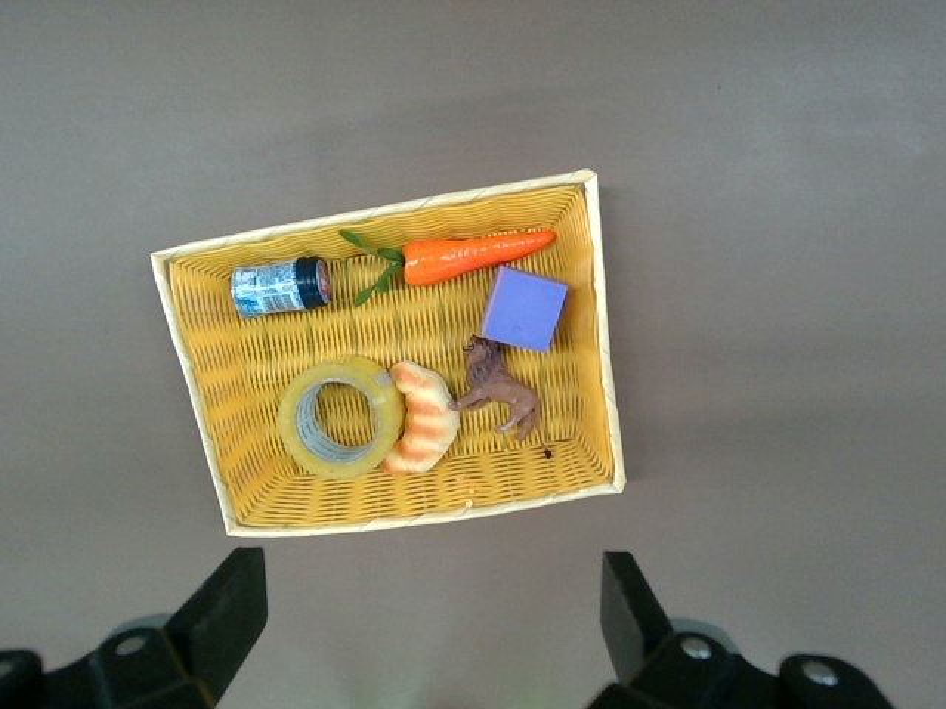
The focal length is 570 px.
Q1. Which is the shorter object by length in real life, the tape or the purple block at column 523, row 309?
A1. The purple block.

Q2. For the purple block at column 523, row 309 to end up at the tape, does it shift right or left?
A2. Left.

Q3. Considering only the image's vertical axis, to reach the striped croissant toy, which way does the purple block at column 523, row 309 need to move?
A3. Down.

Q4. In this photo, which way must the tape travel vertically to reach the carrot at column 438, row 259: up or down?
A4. Up.

